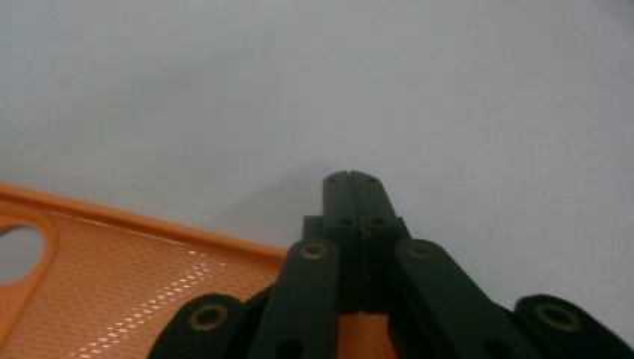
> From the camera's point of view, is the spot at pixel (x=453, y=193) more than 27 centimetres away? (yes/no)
No.
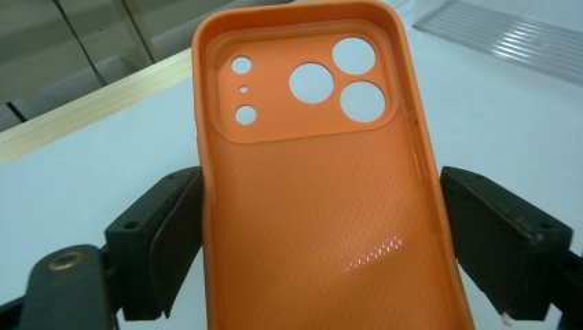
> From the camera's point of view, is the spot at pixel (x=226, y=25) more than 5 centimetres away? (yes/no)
Yes.
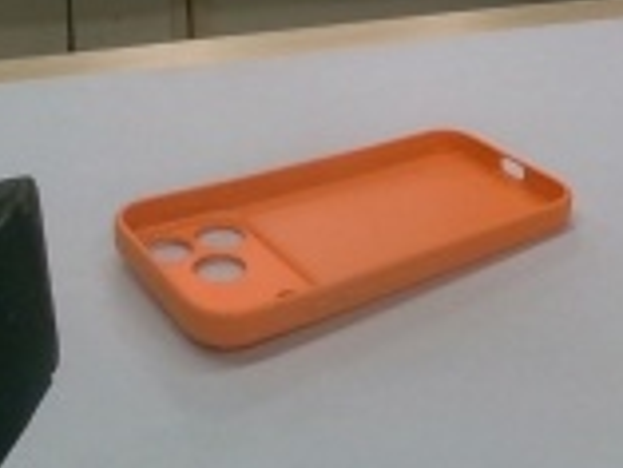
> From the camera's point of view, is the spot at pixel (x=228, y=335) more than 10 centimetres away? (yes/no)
Yes.
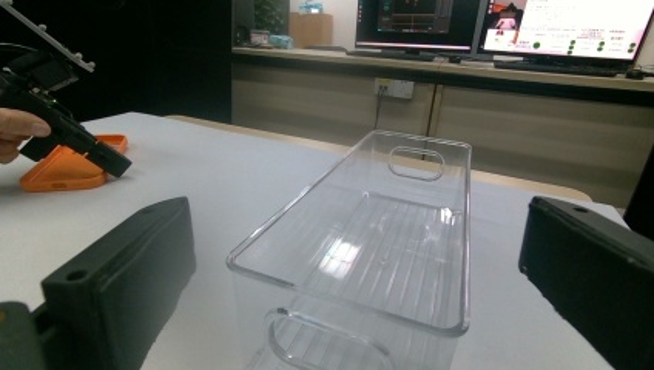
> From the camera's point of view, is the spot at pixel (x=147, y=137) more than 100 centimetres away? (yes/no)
No.
